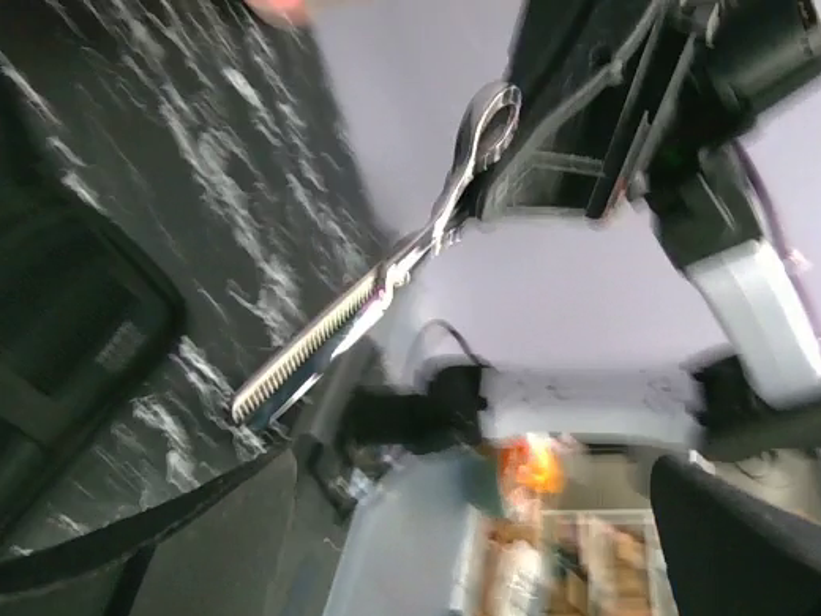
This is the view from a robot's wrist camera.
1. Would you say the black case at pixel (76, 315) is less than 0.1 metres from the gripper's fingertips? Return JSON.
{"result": false}
